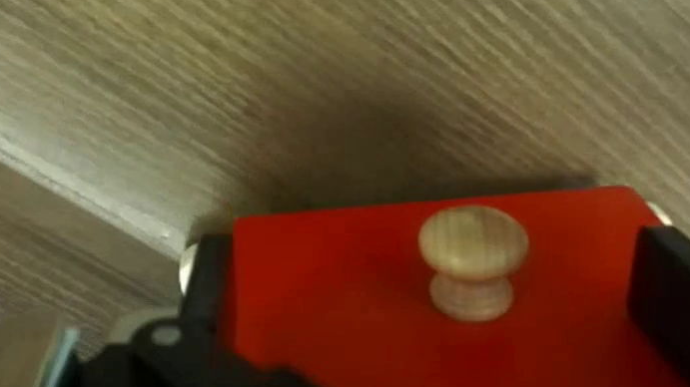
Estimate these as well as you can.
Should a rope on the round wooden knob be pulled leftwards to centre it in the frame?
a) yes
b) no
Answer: a
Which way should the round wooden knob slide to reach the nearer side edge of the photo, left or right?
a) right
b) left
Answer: a
